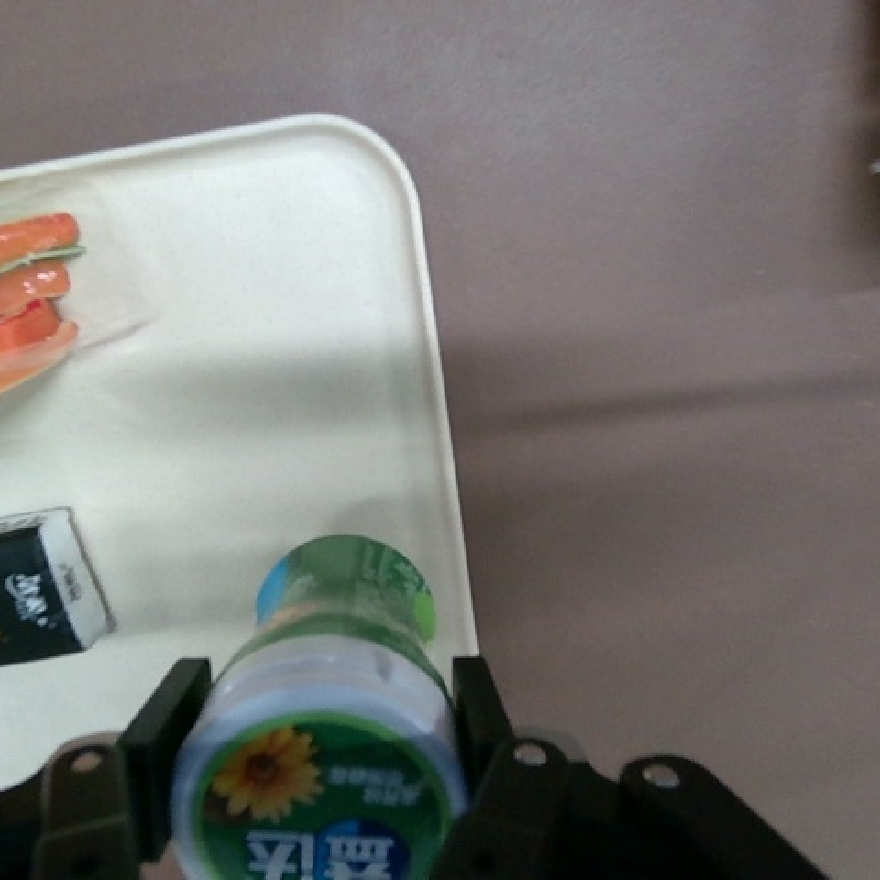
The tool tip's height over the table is thirteen centimetres.
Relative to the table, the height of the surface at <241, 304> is zero centimetres.
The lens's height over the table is twenty-six centimetres.
